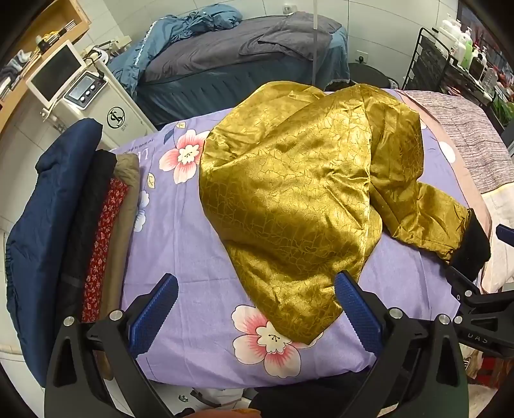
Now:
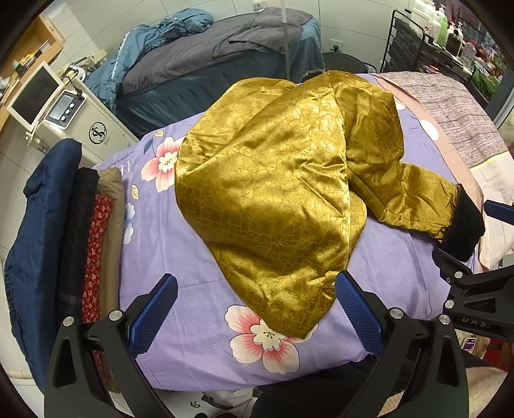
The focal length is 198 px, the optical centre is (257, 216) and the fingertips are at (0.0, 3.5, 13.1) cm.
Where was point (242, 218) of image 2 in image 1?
[266, 220]
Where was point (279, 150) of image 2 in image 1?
[308, 157]
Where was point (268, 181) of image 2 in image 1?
[295, 186]
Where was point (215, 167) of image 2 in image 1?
[245, 166]
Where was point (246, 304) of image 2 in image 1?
[255, 305]
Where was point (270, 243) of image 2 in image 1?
[290, 247]
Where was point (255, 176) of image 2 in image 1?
[283, 179]
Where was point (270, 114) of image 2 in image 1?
[302, 120]
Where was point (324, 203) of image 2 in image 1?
[346, 214]
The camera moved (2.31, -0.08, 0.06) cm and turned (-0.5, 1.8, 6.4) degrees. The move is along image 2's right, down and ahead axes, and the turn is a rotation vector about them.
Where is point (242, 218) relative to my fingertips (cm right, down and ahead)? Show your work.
In image 1: (266, 220)
Lens distortion: small
With the camera's turn undone = (266, 220) rotated by (0.5, -1.8, -6.4) degrees = (260, 218)
Shift in x = 260 − 242 = 18 px
Pixels from centre = 260 − 257 = 3 px
Depth = (focal length × move right − pixels from centre × move ahead) ÷ shift = (198 × 2.31 − 3 × 0.06) ÷ 18 = (457.38 − 0.18) ÷ 18 = 457.2 ÷ 18 = 25.4 cm
Right of the camera = (x − centre x) × depth ÷ focal length = (242 − 257) × 25.4 ÷ 198 = -1.9 cm
Down from the camera = (y − centre y) × depth ÷ focal length = (218 − 216) × 25.4 ÷ 198 = 0.3 cm
Offset = (right, down, depth) − fingertips = (-1.9, 0.3, 25.4) − (0.0, 3.5, 13.1) = (-1.9, -3.2, 12.3) cm
If I closed now, would that point be between the fingertips? no
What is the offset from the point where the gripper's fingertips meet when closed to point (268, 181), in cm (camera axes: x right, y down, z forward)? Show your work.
In image 1: (295, 186)
Lens distortion: small
With the camera's turn undone = (295, 186) rotated by (0.5, -1.8, -6.4) degrees = (285, 181)
Shift in x = 285 − 268 = 17 px
Pixels from centre = 285 − 257 = 28 px
Depth = (focal length × move right − pixels from centre × move ahead) ÷ shift = (198 × 2.31 − 28 × 0.06) ÷ 17 = (457.38 − 1.68) ÷ 17 = 455.7 ÷ 17 = 26.8 cm
Right of the camera = (x − centre x) × depth ÷ focal length = (268 − 257) × 26.8 ÷ 198 = 1.5 cm
Down from the camera = (y − centre y) × depth ÷ focal length = (181 − 216) × 26.8 ÷ 198 = -4.7 cm
Offset = (right, down, depth) − fingertips = (1.5, -4.7, 26.8) − (0.0, 3.5, 13.1) = (1.5, -8.2, 13.7) cm
If I closed now, would that point be between the fingertips? no
